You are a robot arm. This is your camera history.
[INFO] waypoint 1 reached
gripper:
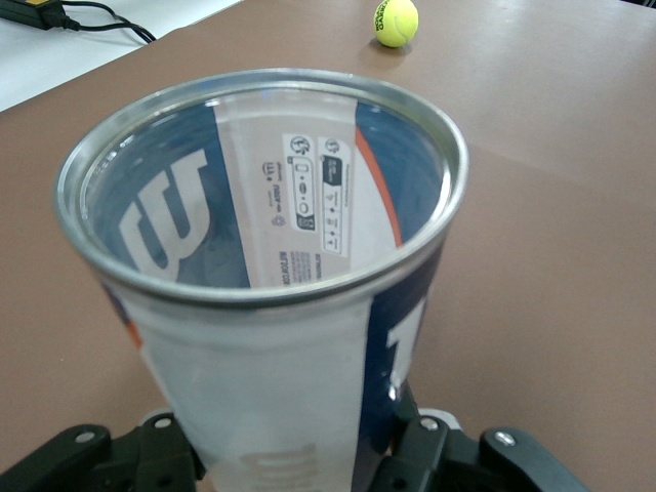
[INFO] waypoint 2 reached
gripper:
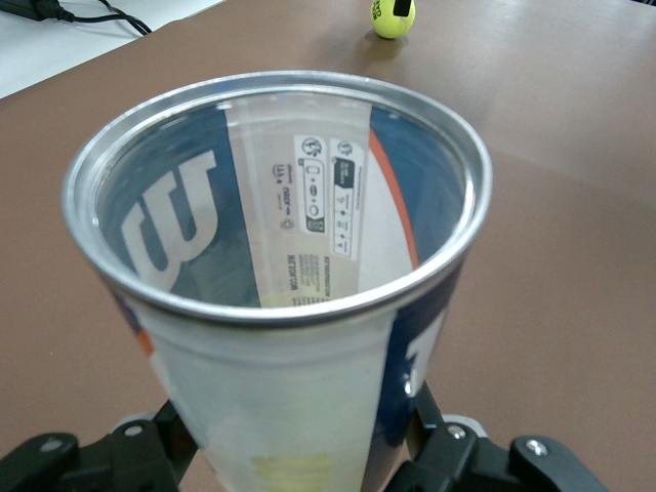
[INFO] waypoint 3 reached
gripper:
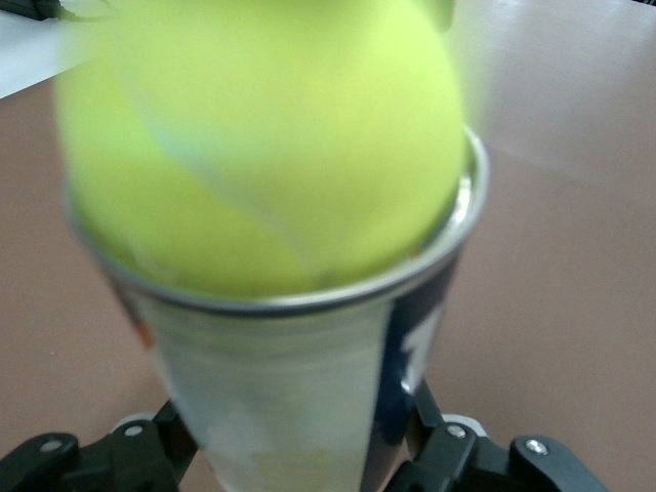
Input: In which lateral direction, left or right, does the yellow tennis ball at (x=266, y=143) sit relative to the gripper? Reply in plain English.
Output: The answer is left.
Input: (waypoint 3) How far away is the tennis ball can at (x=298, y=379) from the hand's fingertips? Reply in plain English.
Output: The gap is 7.3 centimetres.
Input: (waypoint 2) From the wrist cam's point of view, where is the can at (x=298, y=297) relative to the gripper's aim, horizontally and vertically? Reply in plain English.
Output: That's 0.5 centimetres left and 3.8 centimetres up.
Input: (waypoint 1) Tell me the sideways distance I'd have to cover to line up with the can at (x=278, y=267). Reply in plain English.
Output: 1.3 centimetres left, roughly.
